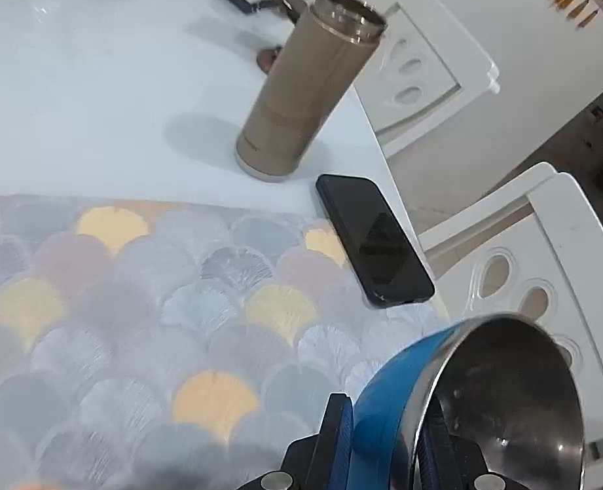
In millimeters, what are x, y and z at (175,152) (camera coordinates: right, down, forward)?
(-123, -90, 368)

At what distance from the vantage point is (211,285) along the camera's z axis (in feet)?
0.96

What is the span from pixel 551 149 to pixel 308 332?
13.223ft

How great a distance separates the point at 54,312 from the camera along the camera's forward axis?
0.23 meters

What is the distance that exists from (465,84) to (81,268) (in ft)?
1.73

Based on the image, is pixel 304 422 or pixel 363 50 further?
pixel 363 50

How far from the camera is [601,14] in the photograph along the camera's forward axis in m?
0.83

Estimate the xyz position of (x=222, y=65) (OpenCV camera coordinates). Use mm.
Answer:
(-111, -235, 485)

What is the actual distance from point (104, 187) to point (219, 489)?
0.25 metres

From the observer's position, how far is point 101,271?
26.2cm

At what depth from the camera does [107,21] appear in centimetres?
45.1

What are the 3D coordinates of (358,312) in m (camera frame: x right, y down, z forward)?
(0.048, 0.057, 0.335)

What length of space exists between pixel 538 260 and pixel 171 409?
1.279 feet

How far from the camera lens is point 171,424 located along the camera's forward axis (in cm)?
22.5

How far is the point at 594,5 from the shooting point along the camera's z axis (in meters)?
0.80

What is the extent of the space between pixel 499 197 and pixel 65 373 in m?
0.47

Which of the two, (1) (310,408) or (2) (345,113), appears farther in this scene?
(2) (345,113)

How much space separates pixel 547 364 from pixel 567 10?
1196 mm

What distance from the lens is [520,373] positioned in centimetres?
15.5

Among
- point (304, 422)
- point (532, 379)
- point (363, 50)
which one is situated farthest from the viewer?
point (363, 50)

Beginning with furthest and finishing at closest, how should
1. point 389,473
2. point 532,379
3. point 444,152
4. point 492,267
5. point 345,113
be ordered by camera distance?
1. point 444,152
2. point 345,113
3. point 492,267
4. point 532,379
5. point 389,473

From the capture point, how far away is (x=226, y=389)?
0.25 m

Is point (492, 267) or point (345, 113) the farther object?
point (345, 113)
